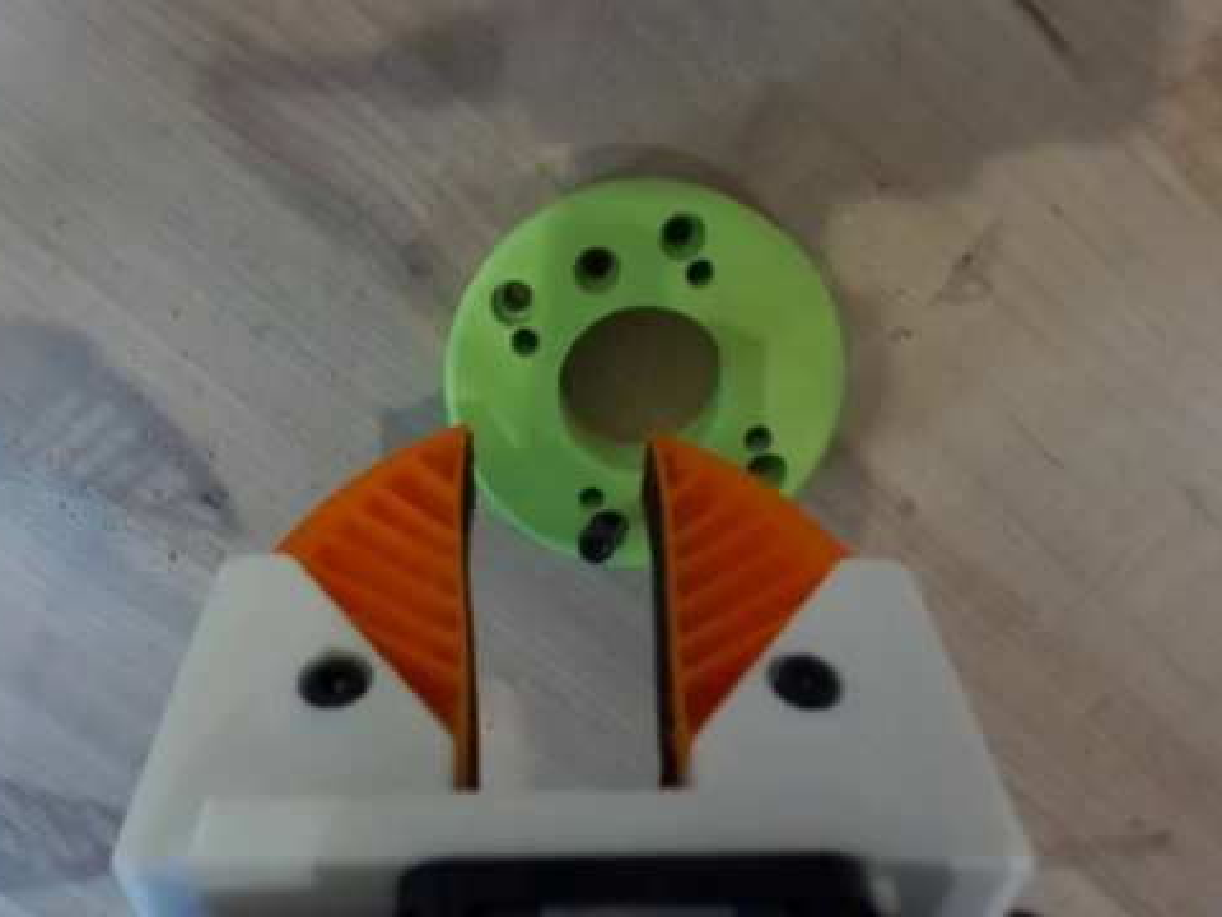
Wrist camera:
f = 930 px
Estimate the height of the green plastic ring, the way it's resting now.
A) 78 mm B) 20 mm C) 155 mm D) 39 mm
B
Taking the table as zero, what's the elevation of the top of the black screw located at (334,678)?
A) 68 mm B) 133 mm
B
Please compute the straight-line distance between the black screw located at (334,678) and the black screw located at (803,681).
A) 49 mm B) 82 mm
A
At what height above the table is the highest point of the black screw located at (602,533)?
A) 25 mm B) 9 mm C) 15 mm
A
